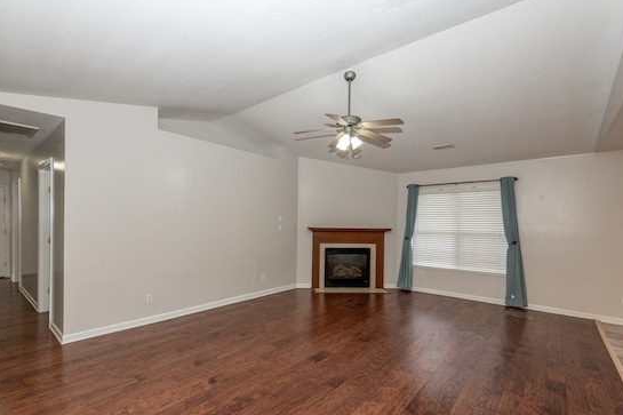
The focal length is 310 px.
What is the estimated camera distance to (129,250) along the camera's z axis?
11.8ft

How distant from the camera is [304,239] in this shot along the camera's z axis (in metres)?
6.28

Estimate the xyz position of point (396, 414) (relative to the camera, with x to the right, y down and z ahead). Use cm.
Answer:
(60, 150, 222)

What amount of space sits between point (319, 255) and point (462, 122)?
336 centimetres

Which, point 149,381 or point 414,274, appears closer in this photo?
point 149,381

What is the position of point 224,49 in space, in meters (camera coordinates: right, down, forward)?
(-0.69, -1.23, 2.43)

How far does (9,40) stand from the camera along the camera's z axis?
196 centimetres

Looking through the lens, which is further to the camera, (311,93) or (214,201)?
(214,201)

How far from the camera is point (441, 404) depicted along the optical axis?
93.7 inches

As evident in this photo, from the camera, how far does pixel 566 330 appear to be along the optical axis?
425cm

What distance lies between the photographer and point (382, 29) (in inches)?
93.5

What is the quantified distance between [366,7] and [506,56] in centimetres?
155

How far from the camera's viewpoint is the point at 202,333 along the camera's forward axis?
3556mm

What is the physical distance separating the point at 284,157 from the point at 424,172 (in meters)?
2.93

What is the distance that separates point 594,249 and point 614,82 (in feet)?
9.89

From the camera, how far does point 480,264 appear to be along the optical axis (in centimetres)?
587

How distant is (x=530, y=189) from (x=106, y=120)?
6386 millimetres

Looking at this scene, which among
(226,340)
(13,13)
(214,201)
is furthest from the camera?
(214,201)

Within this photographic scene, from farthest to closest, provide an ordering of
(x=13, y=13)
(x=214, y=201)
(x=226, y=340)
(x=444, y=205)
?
(x=444, y=205) → (x=214, y=201) → (x=226, y=340) → (x=13, y=13)

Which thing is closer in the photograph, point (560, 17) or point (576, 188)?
point (560, 17)

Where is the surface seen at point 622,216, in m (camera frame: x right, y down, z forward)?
(4.43, 0.15, 4.76)

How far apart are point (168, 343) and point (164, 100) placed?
109 inches

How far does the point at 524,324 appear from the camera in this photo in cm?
448
